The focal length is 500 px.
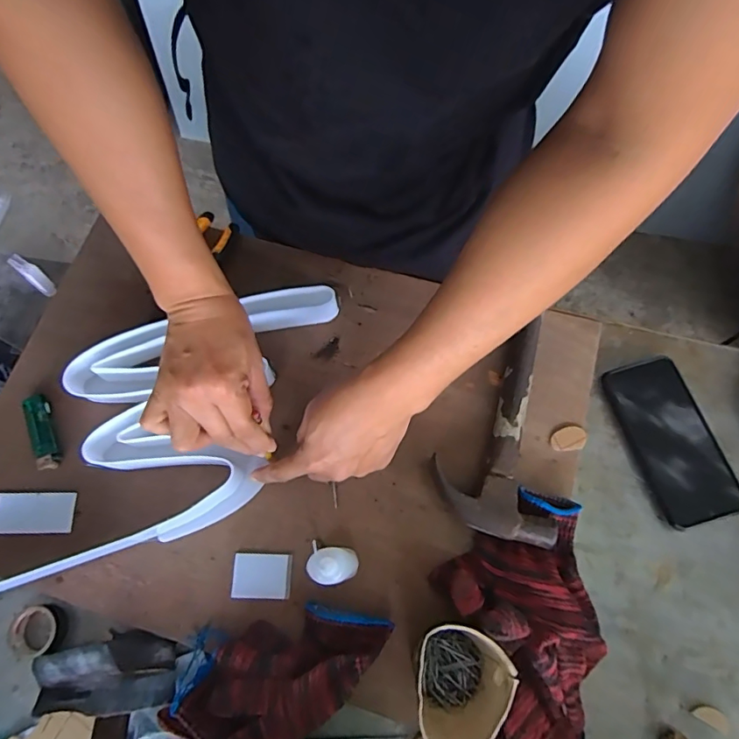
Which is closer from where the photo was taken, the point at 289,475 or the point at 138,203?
the point at 138,203

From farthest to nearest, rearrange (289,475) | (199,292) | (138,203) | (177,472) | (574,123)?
(177,472)
(289,475)
(199,292)
(138,203)
(574,123)

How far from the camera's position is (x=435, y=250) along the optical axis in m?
0.53

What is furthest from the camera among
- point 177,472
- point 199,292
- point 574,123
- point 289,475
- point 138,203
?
point 177,472

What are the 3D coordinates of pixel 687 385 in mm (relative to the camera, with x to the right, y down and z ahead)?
(332, 17, 522)

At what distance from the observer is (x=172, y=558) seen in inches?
18.49

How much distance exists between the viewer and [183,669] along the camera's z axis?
1.444 ft

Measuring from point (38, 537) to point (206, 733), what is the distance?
244 mm

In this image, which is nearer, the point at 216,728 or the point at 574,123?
the point at 574,123

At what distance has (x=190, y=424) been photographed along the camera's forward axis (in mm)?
402

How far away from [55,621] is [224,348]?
0.31 meters

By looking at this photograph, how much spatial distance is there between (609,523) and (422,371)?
0.27 m

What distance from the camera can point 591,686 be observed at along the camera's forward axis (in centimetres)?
44.2

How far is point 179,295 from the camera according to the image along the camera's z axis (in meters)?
0.40

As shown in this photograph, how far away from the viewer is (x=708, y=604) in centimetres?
46.1

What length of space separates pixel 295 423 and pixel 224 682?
0.23 metres

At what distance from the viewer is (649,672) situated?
0.44 m

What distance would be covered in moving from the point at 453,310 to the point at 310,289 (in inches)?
8.06

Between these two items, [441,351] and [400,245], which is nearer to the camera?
[441,351]

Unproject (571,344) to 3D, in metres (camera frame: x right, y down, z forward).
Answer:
(0.214, -0.026, 0.530)

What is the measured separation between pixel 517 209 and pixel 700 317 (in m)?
1.28

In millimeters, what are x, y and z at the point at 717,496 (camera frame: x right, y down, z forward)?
(337, 123, 484)

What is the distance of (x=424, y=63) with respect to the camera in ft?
0.85
